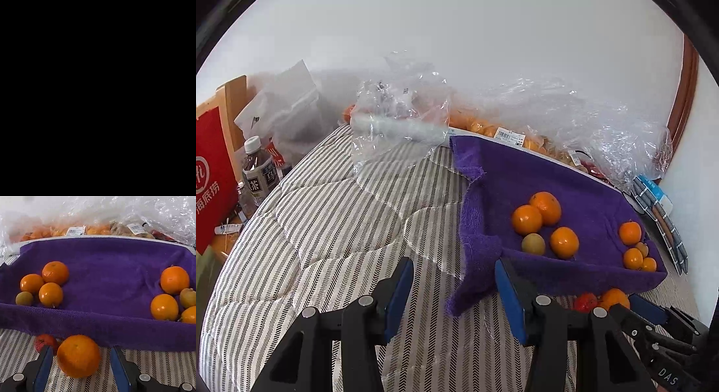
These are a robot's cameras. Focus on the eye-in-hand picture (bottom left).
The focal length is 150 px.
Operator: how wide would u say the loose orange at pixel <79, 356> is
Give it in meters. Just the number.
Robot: 0.039
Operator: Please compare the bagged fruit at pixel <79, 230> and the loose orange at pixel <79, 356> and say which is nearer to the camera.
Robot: loose orange
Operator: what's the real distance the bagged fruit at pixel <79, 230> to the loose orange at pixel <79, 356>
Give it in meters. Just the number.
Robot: 0.336
